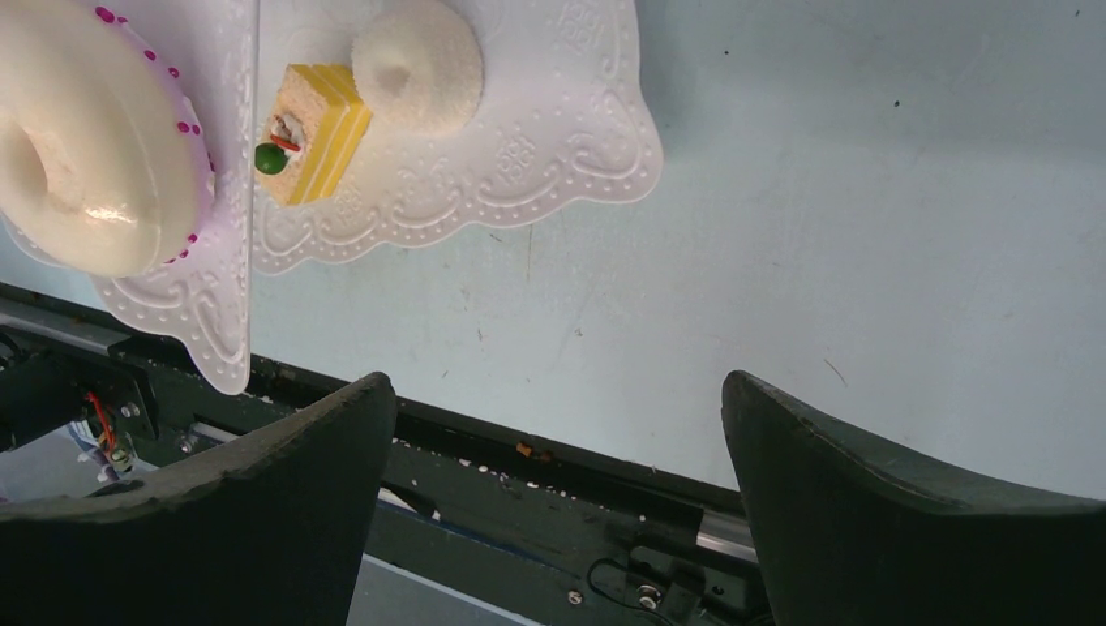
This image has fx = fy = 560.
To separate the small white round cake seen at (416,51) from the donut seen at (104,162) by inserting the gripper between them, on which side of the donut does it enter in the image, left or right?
Right

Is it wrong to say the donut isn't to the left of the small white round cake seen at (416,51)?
Yes

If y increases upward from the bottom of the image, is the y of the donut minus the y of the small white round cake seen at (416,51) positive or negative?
Negative

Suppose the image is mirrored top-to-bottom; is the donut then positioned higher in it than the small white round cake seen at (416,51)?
Yes

